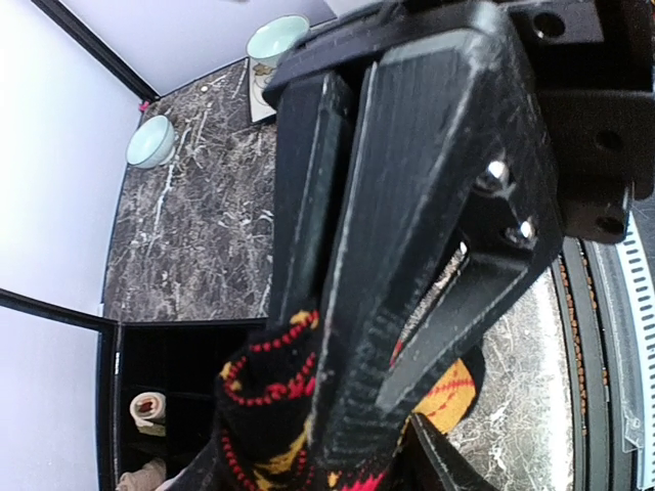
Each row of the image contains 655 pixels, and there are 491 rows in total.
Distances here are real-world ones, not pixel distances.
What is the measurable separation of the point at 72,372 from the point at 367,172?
0.652 m

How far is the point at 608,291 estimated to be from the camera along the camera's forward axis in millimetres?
290

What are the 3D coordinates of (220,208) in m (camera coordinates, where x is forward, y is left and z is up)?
(0.526, 0.152, 0.060)

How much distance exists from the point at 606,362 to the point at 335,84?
0.393m

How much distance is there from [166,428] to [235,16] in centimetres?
77.8

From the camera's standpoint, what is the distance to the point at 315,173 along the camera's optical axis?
6.7cm

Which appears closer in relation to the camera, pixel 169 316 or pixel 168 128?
pixel 169 316

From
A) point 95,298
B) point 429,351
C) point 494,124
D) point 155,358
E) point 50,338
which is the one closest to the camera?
point 494,124

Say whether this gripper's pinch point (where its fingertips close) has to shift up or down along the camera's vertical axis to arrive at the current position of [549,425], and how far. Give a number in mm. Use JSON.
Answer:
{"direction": "down", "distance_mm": 128}

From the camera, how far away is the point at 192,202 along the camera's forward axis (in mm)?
556

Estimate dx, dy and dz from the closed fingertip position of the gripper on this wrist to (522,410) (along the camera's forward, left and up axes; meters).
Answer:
(0.199, -0.206, -0.114)

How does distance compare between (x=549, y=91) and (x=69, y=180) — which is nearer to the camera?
(x=549, y=91)

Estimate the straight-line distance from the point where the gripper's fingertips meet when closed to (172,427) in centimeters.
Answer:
37.4

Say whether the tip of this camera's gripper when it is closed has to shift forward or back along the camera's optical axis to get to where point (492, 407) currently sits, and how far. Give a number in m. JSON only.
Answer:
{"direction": "forward", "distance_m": 0.213}

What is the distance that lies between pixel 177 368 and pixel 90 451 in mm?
318

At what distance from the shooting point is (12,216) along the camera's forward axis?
0.436 metres

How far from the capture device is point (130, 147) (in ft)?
1.954

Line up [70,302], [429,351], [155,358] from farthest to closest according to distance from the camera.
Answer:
[70,302] > [155,358] > [429,351]

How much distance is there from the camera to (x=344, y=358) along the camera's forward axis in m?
0.058

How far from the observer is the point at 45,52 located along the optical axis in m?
0.496

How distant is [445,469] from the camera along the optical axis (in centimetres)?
6.2

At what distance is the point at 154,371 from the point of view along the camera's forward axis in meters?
0.419

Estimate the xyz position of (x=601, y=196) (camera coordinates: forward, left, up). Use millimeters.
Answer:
(62, -65, 12)

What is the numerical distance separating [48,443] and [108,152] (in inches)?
23.61

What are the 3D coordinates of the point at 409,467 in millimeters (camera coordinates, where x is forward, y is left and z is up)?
(75, -23, -56)

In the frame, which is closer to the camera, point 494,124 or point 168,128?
point 494,124

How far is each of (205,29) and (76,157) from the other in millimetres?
396
